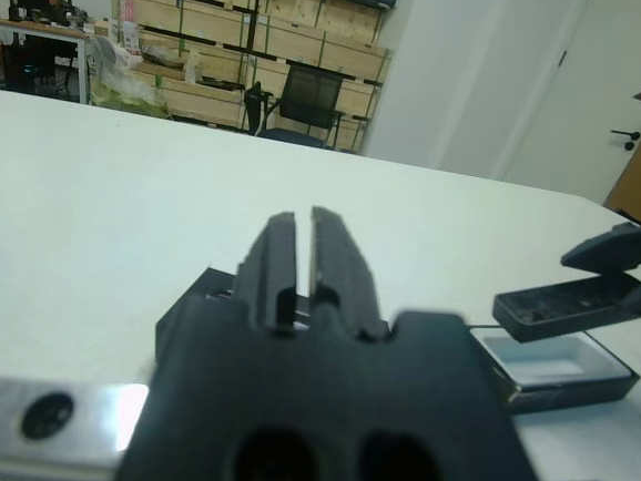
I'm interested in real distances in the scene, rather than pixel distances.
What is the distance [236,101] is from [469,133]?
191.4 cm

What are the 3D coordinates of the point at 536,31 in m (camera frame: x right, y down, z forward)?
(1.609, -1.563, 2.505)

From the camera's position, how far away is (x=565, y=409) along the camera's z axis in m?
0.184

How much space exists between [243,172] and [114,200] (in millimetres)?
160

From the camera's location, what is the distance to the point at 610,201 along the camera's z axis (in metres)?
2.157

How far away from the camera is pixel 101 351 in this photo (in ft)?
0.487

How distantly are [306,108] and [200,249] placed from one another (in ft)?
7.130

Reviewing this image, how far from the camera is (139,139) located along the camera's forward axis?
424 millimetres

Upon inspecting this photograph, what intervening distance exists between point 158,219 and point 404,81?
2738mm

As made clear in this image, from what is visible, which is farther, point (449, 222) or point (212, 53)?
point (212, 53)

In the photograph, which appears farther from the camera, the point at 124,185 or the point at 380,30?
the point at 380,30

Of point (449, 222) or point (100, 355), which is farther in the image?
point (449, 222)

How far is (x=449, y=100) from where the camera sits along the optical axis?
2.683 m

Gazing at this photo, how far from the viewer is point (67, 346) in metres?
0.146

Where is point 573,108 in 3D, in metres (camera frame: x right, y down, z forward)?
(1.841, -0.965, 2.456)

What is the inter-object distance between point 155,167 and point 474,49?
2.892 m

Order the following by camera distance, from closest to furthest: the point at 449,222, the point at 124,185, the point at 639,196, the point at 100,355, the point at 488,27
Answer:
the point at 100,355 → the point at 124,185 → the point at 449,222 → the point at 639,196 → the point at 488,27

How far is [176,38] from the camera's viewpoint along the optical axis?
235.4cm

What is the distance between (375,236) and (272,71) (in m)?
2.571

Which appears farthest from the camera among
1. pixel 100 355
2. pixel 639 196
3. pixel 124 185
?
pixel 639 196

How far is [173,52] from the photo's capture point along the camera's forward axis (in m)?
2.391

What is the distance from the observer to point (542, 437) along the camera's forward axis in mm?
165

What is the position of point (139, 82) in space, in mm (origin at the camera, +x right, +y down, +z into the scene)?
(-1200, -1048, 2111)
